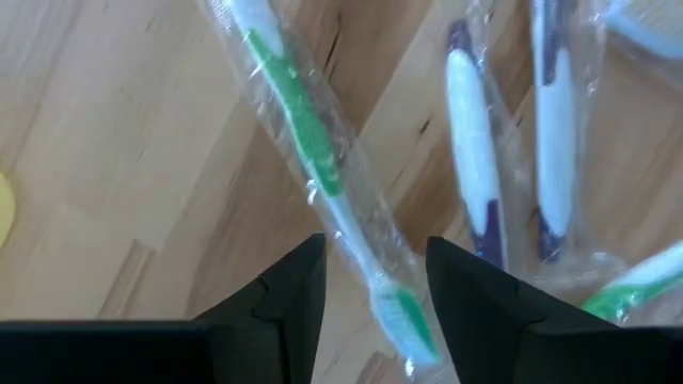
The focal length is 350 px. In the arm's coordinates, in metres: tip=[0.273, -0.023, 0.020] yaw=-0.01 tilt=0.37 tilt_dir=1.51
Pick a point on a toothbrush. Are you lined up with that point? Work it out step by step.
Toothbrush: pixel (473, 144)
Where the gripper would land: (372, 251)
Offset right in the image ≈ 0.032 m
Offset up in the image ≈ 0.035 m
Image right, in the arm's axes = (cos(yaw), sin(yaw)) = (cos(-0.01), sin(-0.01)) = (1.000, -0.010)
Image up, in the arm's axes = (-sin(yaw), cos(yaw)) = (0.010, 1.000)
Move = offset right × image right + offset up × image up = 0.032 × (1.000, -0.010) + 0.035 × (0.010, 1.000) = (0.032, 0.035) m
Goal = tip + move = (0.273, -0.023) + (0.032, 0.035) = (0.305, 0.012) m
Length of the move = √(0.032² + 0.035²) = 0.047 m
Lined up (within 0.02 m)? 0.047 ≥ 0.02, so no
